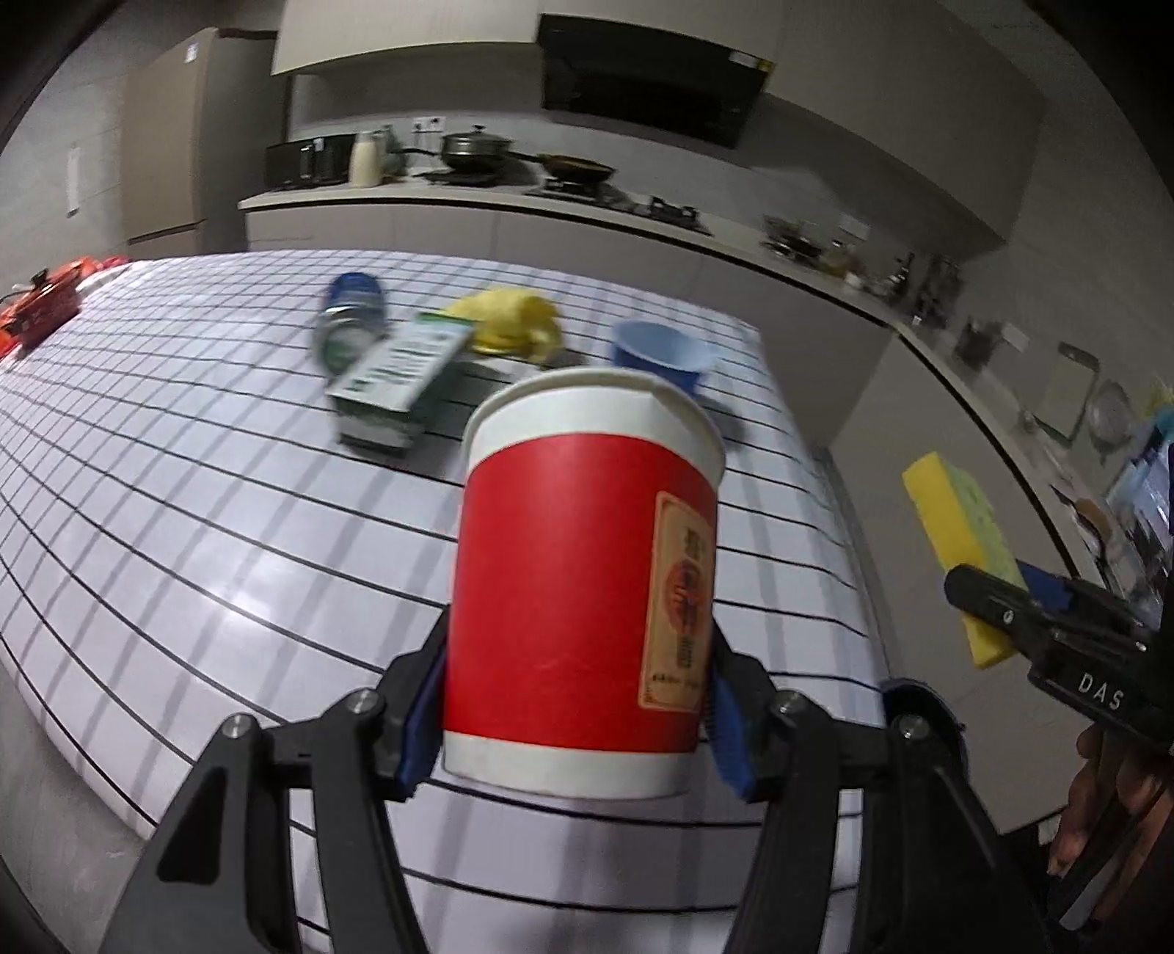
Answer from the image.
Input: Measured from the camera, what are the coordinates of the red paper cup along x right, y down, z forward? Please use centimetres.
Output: (0.3, 0.2, 8.0)
